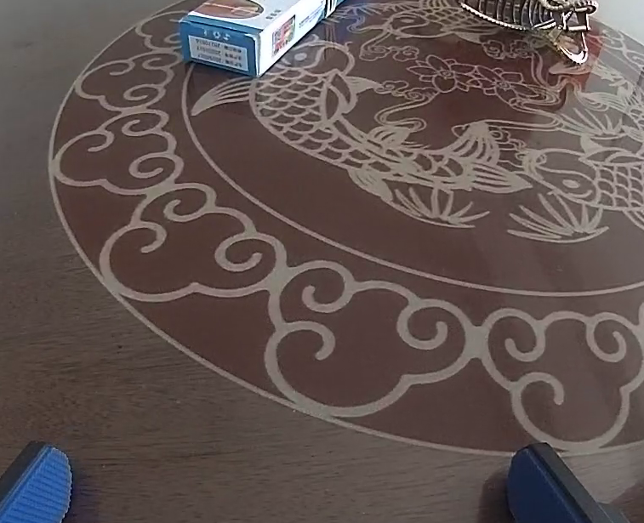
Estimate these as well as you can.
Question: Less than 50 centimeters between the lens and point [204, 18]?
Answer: Yes.

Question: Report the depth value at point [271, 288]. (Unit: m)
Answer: 0.144 meters.

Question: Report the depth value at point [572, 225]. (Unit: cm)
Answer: 16.8 centimeters.

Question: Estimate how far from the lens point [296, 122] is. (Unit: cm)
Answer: 19.5 centimeters.

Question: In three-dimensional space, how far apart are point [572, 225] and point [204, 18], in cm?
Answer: 17.0 centimeters.

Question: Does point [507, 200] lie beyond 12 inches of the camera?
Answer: No.

